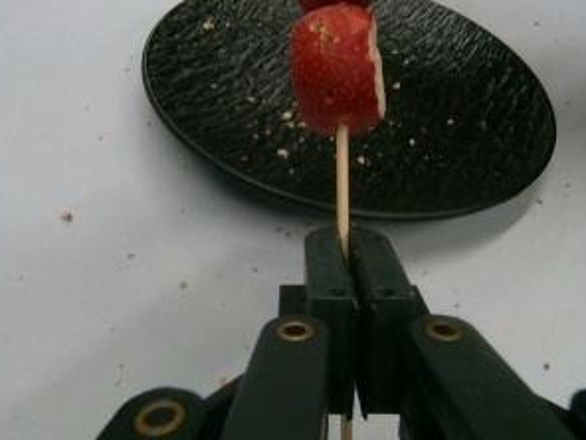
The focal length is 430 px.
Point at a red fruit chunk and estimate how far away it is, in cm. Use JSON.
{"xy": [335, 58], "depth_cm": 9.5}
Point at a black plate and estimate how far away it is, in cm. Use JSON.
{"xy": [458, 149], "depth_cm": 20.4}
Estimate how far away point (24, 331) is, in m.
0.139
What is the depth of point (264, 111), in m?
0.206
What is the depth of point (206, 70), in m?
0.215
